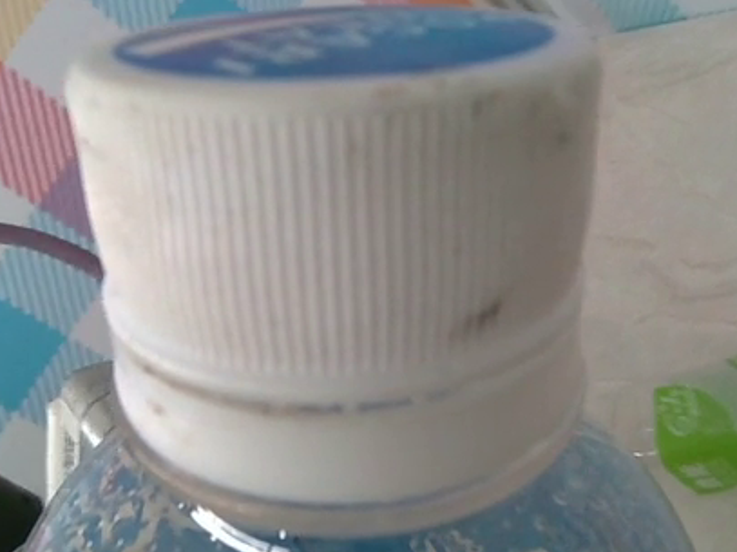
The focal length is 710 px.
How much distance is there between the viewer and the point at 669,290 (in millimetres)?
486

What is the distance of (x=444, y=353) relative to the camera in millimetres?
67

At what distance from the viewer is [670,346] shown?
0.46 meters

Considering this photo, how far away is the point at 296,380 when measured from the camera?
2.56 inches

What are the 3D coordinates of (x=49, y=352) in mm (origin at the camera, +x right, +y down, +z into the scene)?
(-296, 70, 645)

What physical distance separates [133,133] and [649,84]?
0.65 meters

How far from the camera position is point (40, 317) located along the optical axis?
637 mm

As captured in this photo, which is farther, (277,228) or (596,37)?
(596,37)

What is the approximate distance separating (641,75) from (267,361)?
66.9 centimetres

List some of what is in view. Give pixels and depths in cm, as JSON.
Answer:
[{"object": "white cap", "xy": [334, 243], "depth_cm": 6.0}]

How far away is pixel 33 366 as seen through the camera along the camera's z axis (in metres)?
0.64

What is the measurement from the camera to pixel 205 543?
0.07 meters

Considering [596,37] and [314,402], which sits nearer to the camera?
[314,402]

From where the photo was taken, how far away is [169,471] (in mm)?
73

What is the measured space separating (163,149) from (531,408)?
1.79 inches

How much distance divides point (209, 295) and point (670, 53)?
2.199 feet

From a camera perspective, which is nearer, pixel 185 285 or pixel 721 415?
pixel 185 285

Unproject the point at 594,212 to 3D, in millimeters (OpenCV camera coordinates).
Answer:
(184, -51, 590)
